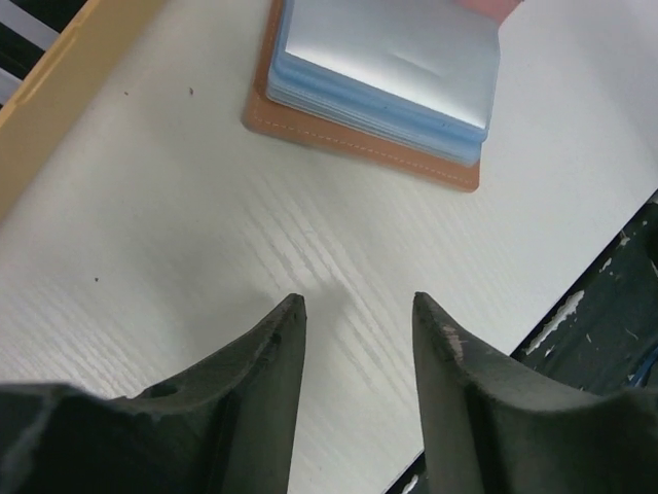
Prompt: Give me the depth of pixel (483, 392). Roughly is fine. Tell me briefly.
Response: Pixel (483, 392) sits about 7 cm away.

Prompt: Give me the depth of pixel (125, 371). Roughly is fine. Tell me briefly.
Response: Pixel (125, 371) sits about 16 cm away.

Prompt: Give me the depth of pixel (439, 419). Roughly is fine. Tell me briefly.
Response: Pixel (439, 419) sits about 9 cm away.

